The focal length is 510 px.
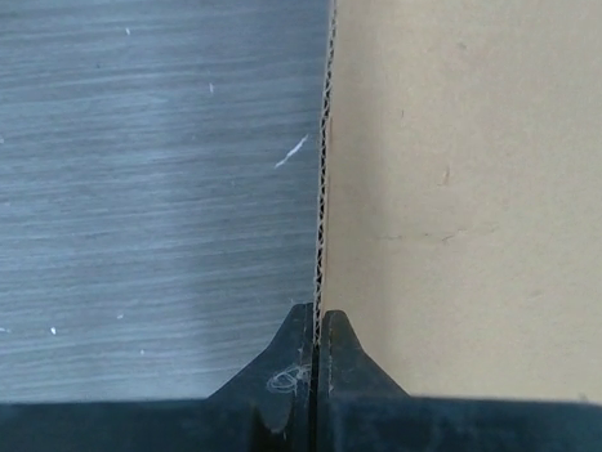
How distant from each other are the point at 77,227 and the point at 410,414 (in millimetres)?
273

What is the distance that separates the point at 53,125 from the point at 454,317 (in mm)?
231

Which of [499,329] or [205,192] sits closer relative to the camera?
[499,329]

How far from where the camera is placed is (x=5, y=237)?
0.904 feet

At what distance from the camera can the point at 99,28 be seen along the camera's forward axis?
284mm

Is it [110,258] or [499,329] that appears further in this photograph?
[110,258]

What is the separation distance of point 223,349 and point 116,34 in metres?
0.181

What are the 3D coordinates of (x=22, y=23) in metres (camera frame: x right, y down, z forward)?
(-0.151, -0.110, 0.286)

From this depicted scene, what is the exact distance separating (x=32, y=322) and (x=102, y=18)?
169 mm

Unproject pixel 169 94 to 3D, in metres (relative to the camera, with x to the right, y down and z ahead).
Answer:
(-0.071, -0.071, 0.280)

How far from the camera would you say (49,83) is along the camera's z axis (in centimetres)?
28.3

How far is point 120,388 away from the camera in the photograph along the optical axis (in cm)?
26.6

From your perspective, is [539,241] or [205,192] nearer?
[539,241]

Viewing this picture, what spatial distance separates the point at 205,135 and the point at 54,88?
8.6 cm

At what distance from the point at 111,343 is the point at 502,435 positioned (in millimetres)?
267

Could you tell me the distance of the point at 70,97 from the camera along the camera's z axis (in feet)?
0.924

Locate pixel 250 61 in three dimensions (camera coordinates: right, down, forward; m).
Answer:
(-0.027, -0.089, 0.280)

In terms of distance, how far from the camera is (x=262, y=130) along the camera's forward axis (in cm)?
27.6

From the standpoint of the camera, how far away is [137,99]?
280mm

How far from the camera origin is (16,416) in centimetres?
3.5

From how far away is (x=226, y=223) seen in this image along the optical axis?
27.3 centimetres
